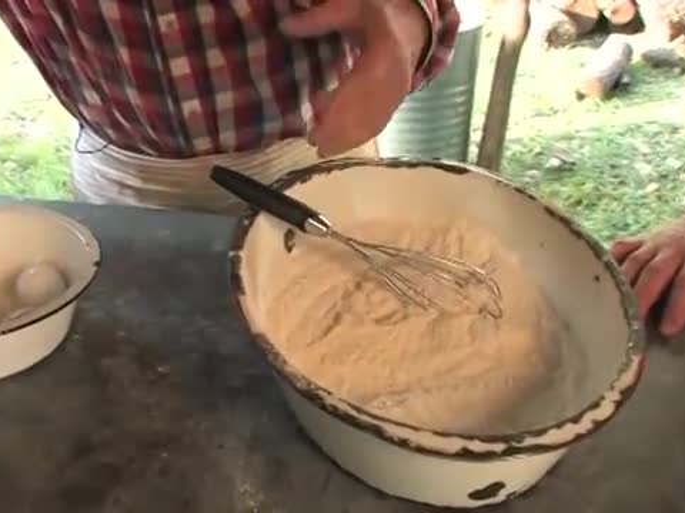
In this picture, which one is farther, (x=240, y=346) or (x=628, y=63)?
(x=628, y=63)

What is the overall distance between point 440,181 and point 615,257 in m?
0.16

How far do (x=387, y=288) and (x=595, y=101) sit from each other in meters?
1.82

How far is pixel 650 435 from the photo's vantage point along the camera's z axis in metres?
0.69

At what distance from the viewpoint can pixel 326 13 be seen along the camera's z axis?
0.77m

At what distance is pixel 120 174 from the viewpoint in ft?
3.22

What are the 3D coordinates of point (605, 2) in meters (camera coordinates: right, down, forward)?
(0.63, -0.61, 2.59)

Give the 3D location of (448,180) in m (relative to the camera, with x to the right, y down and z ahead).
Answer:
(0.08, -0.05, 0.77)

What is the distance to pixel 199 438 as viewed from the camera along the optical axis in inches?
26.4

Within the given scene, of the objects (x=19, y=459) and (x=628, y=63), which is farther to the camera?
(x=628, y=63)

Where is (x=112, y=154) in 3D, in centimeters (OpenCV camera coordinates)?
(-21, -9, 98)

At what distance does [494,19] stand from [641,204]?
2.36 ft

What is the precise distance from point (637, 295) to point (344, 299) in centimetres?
22

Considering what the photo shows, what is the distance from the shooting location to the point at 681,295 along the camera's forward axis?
78 centimetres

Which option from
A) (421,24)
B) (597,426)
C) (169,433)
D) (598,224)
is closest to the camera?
(597,426)

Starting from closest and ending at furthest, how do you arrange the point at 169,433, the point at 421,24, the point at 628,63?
the point at 169,433
the point at 421,24
the point at 628,63

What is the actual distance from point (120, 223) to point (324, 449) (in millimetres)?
308

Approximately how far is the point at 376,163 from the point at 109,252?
22 cm

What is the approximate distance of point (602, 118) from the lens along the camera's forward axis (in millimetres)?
2380

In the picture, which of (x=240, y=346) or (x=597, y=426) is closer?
(x=597, y=426)

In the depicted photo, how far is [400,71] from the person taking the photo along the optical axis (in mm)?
709

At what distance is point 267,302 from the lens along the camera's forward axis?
0.69m

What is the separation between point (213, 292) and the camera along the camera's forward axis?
2.60ft
